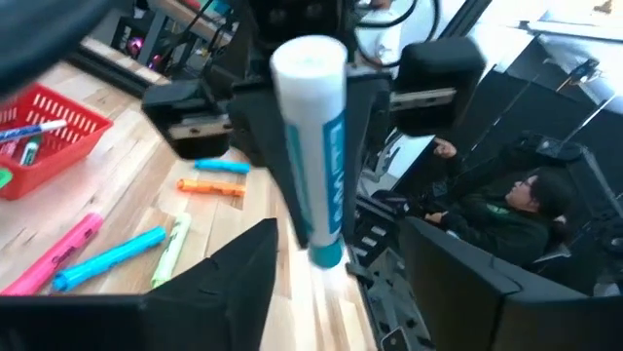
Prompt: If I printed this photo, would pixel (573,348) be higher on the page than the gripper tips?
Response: No.

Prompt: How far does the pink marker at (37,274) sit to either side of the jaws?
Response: Around 24.5 cm left.

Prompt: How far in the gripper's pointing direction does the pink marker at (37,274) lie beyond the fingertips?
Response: 12.4 cm more.

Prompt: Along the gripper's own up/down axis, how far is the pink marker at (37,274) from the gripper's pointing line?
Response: Should be 11.2 cm down.

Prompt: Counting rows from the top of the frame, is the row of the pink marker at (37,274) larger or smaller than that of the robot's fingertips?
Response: The row number is larger for the pink marker at (37,274).

